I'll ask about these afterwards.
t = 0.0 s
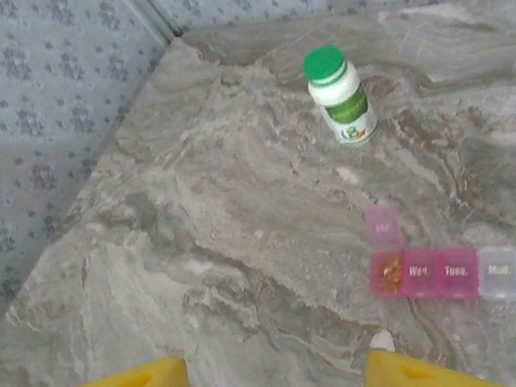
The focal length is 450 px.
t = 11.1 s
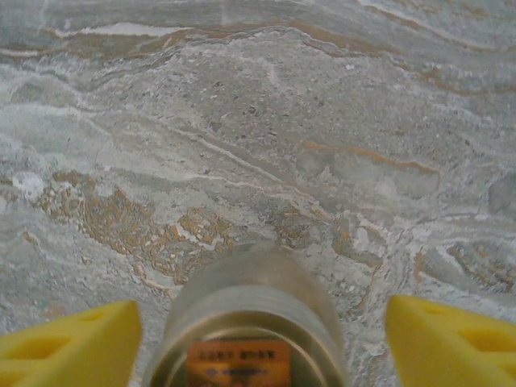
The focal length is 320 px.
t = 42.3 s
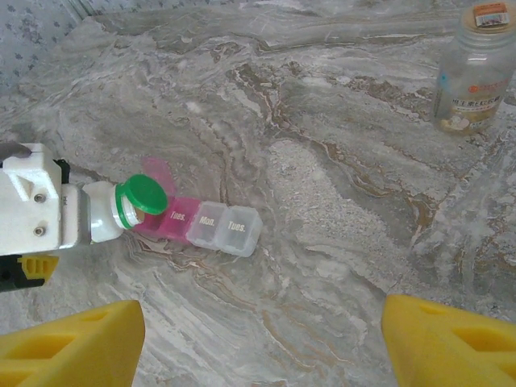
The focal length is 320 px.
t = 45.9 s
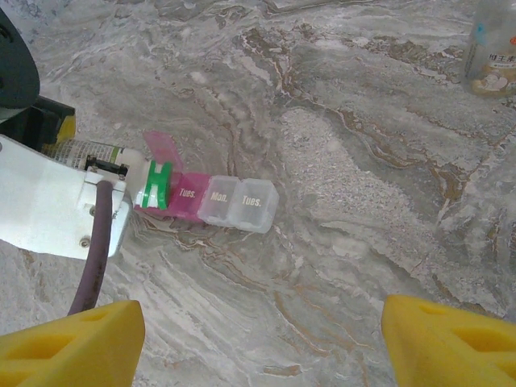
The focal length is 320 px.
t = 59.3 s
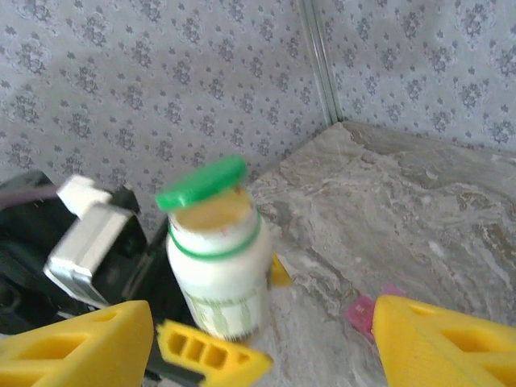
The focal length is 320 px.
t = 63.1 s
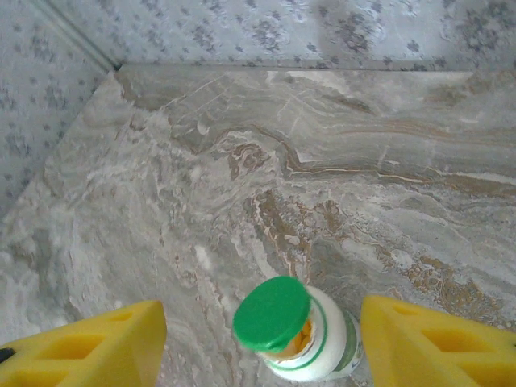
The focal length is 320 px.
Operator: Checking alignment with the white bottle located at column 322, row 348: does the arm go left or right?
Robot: Measured against the claw, the white bottle located at column 322, row 348 lies right.
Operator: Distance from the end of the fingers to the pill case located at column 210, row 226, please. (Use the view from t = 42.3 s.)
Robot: The distance from the fingertips to the pill case located at column 210, row 226 is 0.180 m.
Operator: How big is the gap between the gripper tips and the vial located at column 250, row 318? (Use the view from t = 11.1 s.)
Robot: From the end effector fingertips to the vial located at column 250, row 318 it is 0.037 m.
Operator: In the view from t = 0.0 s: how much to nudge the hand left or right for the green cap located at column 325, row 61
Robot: Taken left-right from the claw, the green cap located at column 325, row 61 is located 0.051 m to the right.
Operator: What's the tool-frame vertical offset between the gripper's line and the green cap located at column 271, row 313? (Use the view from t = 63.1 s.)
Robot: In the tool frame, the up-or-down offset from the tool line to the green cap located at column 271, row 313 is 0.042 m down.
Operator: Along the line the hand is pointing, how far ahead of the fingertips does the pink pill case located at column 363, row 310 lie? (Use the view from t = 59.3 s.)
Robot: Along where the gripper points, the separation between its tips and the pink pill case located at column 363, row 310 is 0.235 m.
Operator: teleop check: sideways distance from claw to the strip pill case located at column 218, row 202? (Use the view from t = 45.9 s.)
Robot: For the fingers to line up with the strip pill case located at column 218, row 202, the hand should shift 0.032 m to the left.
